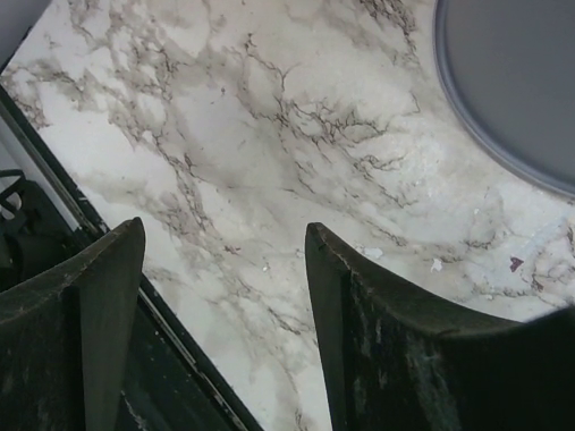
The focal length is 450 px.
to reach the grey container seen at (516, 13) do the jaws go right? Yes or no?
Yes

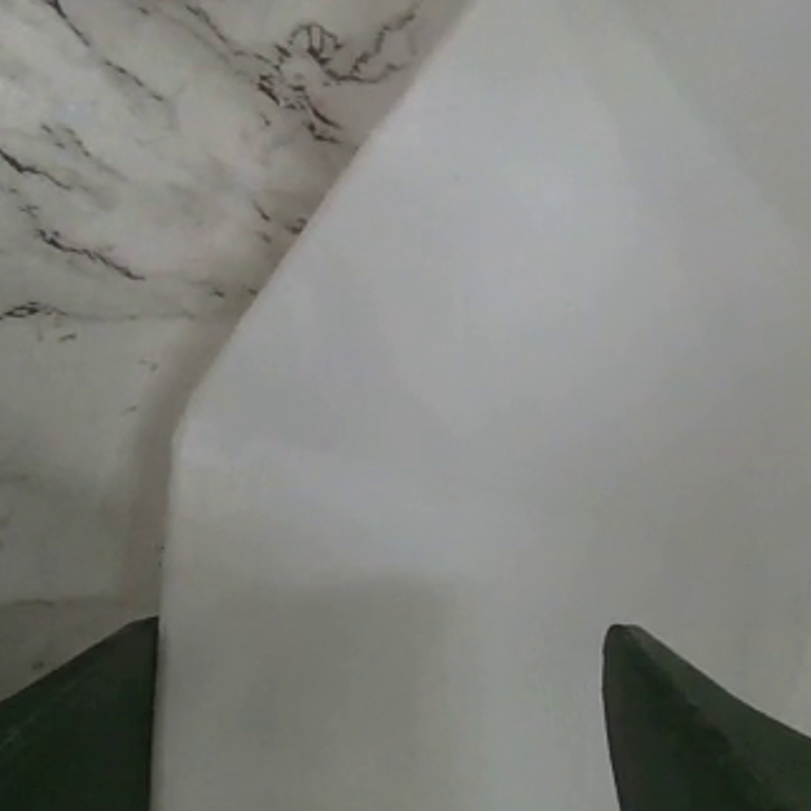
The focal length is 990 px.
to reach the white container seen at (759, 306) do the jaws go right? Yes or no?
Yes

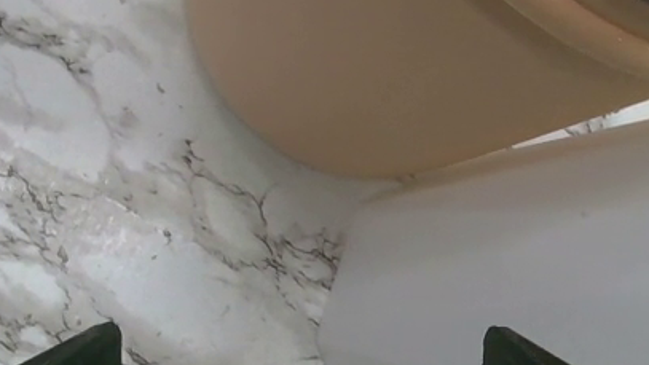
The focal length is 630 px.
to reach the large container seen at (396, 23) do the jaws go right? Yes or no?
Yes

